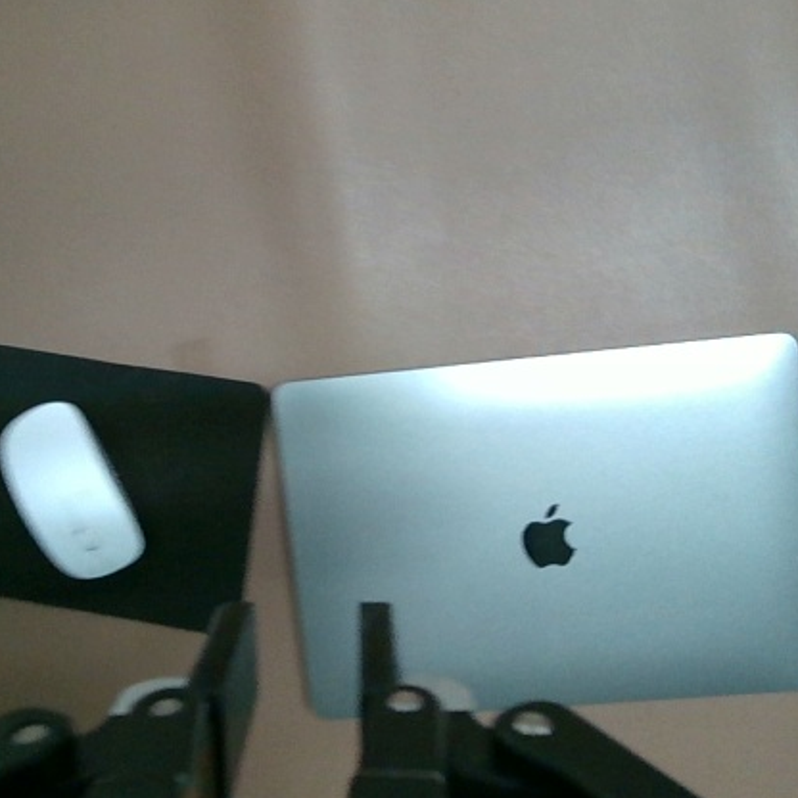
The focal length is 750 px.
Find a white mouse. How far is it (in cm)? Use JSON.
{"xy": [70, 492], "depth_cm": 44.1}
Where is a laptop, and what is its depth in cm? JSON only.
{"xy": [549, 520], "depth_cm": 43.5}
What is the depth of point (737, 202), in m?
0.421
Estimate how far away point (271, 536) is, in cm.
45.6
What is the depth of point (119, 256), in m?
0.453
